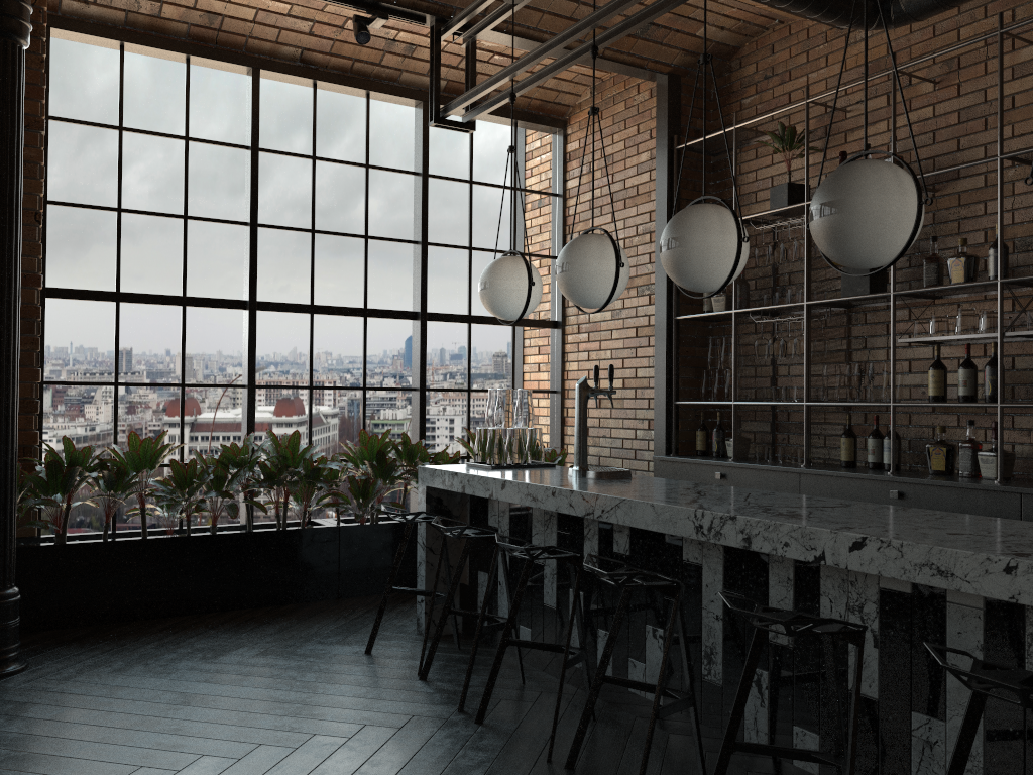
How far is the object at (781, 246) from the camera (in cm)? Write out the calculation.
Edges: (778, 228), (781, 264)
True span: about 22.4 cm
Span in pixels = sqrt((781 - 778)^2 + (264 - 228)^2) = 36 px
Focal length: about 890 px
Depth = focal length * true span / span in pixels = 890 * 22.4 / 36 = 553.8 cm
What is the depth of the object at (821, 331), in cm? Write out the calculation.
Edges: (825, 312), (825, 356)
True span: about 26.0 cm
Span in pixels = 356 - 312 = 44 px
Depth = focal length * true span / span in pixels = 890 * 26.0 / 44 = 525.9 cm
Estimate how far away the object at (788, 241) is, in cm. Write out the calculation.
Edges: (788, 219), (789, 260)
True span: about 24.3 cm
Span in pixels = sqrt((789 - 788)^2 + (260 - 219)^2) = 41 px
Depth = focal length * true span / span in pixels = 890 * 24.3 / 41 = 527.5 cm
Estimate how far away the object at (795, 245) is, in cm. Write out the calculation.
Edges: (794, 223), (795, 261)
True span: about 23.1 cm
Span in pixels = sqrt((795 - 794)^2 + (261 - 223)^2) = 38 px
Depth = focal length * true span / span in pixels = 890 * 23.1 / 38 = 541.0 cm
